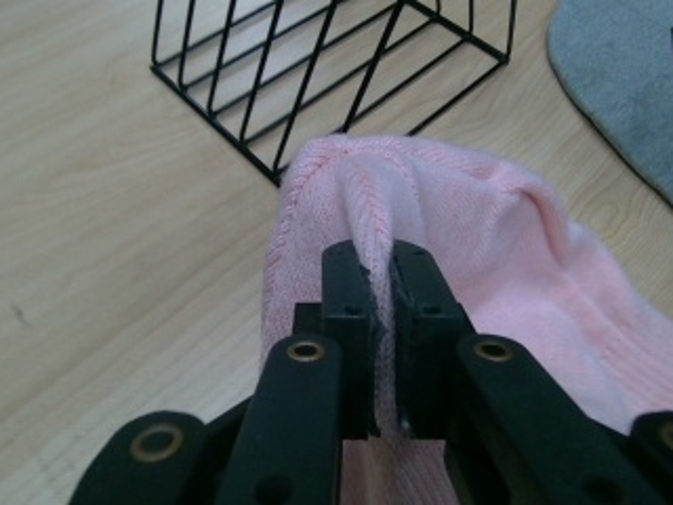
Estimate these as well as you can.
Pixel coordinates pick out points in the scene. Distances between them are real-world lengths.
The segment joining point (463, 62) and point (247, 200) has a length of 19cm.
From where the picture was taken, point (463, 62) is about 32cm away.
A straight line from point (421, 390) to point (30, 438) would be 20cm long.
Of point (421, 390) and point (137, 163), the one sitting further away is point (137, 163).
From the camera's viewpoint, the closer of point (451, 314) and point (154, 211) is point (451, 314).
